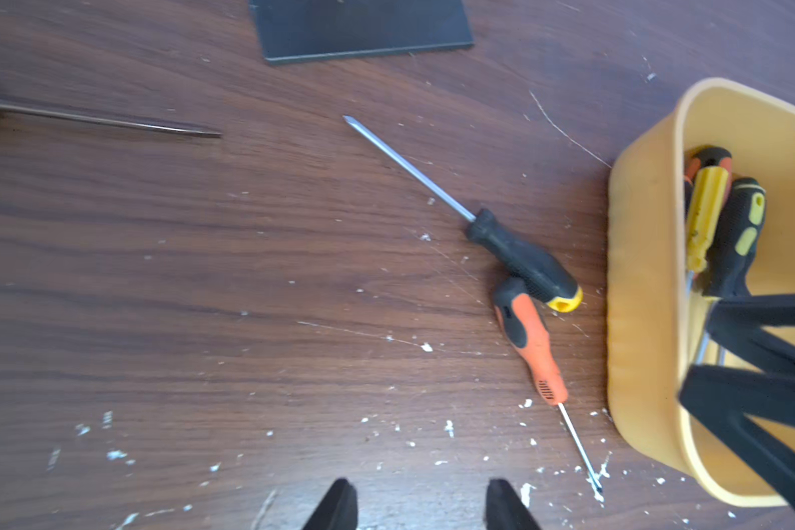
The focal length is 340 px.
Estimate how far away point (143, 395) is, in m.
0.171
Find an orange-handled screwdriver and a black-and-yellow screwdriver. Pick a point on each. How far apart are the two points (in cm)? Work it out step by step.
Orange-handled screwdriver: at (521, 323), depth ≈ 21.1 cm
Black-and-yellow screwdriver: at (528, 261), depth ≈ 21.7 cm
Difference in the image plane ≈ 3.8 cm
Depth difference = 21.7 - 21.1 = 0.6 cm
Straight-line distance = √(difference in the image plane² + depth difference²) = √(3.8² + 0.6²) = 3.8 cm
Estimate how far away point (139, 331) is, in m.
0.173
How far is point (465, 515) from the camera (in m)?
0.211
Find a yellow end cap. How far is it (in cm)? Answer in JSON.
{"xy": [564, 304], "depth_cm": 22.5}
